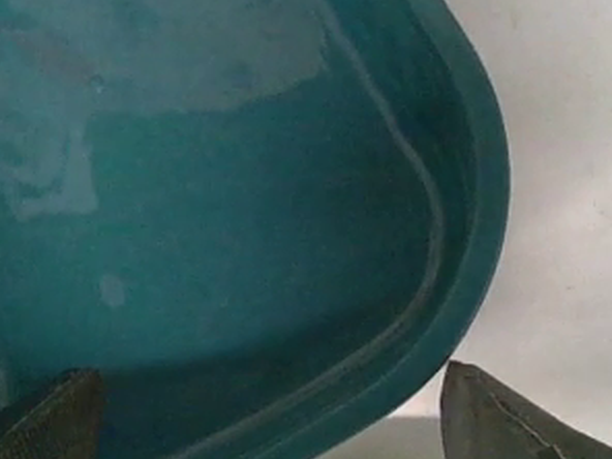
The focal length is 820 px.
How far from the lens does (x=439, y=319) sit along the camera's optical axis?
5.56 inches

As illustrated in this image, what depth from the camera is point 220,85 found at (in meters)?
0.225

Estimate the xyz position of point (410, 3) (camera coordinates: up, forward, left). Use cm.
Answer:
(4.0, 14.7, -1.8)

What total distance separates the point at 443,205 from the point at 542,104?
0.036 metres

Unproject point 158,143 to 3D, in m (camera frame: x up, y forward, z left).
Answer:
(0.024, 0.227, 0.041)

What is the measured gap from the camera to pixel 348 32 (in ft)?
0.702

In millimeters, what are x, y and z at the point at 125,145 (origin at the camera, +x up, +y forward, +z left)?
(23, 229, 51)

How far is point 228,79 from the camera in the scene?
224 millimetres

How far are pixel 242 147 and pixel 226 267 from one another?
0.106 ft

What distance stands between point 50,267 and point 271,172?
0.070 m

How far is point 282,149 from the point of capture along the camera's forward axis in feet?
0.710

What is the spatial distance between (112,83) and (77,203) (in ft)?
0.117

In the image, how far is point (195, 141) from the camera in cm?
22.4

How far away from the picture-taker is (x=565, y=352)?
194 millimetres

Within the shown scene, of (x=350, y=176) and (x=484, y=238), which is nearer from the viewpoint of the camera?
(x=484, y=238)

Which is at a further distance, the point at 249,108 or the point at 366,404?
the point at 249,108

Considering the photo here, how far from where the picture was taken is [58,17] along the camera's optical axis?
0.796ft

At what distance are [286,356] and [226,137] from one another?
0.061 meters

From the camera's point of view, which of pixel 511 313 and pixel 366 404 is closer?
pixel 366 404

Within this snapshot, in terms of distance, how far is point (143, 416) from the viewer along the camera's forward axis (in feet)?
0.704

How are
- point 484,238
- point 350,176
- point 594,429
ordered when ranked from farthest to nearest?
point 350,176 → point 594,429 → point 484,238

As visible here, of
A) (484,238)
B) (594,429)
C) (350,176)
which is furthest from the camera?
(350,176)

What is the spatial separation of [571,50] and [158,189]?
0.369ft
